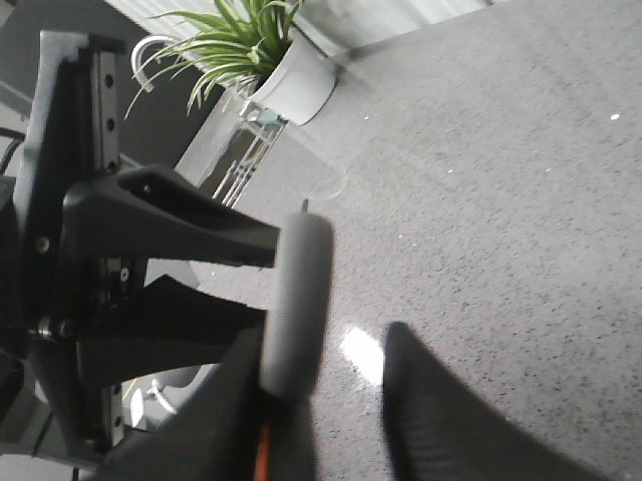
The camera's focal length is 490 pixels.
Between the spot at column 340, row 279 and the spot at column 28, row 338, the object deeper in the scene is the spot at column 340, row 279.
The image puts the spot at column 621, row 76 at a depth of 43.8 cm.
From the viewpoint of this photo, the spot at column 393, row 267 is 54.9 cm away.
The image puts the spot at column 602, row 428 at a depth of 29.9 cm.
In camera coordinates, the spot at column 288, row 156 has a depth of 106.7 cm.
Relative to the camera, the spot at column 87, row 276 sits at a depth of 18.8 cm.
